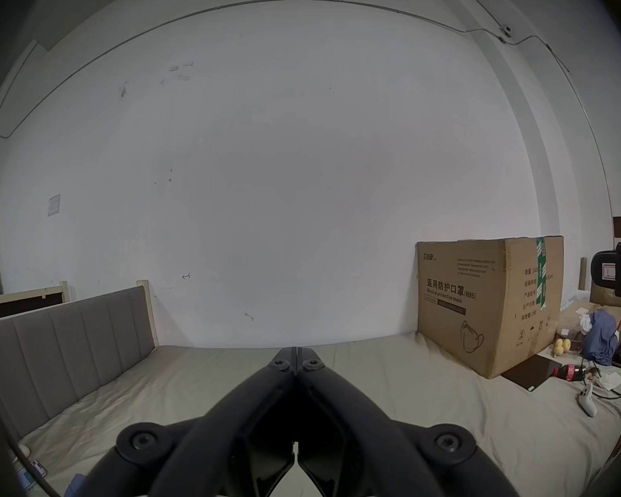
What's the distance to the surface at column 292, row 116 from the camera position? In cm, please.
~111.0 cm
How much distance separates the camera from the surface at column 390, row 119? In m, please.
~1.145 m
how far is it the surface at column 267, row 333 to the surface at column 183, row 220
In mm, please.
~761 mm
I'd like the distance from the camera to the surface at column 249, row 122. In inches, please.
~43.1 in
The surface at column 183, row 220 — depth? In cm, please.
~106.7 cm
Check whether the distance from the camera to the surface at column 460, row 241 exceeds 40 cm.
yes
